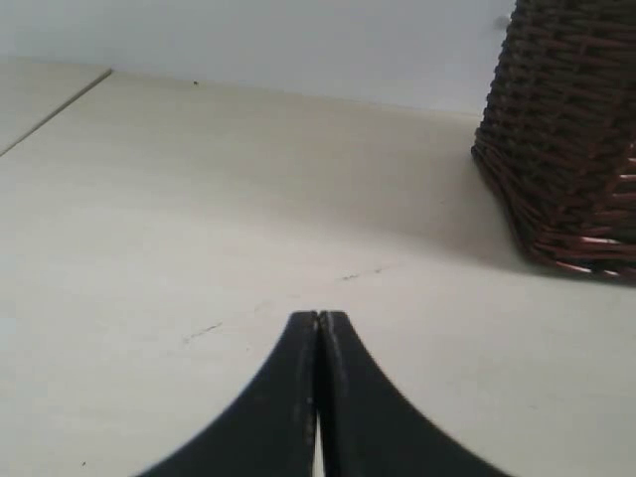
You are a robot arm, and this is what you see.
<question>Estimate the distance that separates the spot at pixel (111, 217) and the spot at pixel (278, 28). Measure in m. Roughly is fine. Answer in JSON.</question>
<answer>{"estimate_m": 0.34}</answer>
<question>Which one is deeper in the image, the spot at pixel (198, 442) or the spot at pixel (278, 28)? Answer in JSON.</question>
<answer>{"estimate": "spot at pixel (278, 28)"}</answer>
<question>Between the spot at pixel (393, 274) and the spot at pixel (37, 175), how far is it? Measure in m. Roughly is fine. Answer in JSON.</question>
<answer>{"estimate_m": 0.34}</answer>
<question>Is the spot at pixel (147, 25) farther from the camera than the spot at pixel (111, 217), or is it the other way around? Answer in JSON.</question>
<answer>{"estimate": "spot at pixel (147, 25)"}</answer>
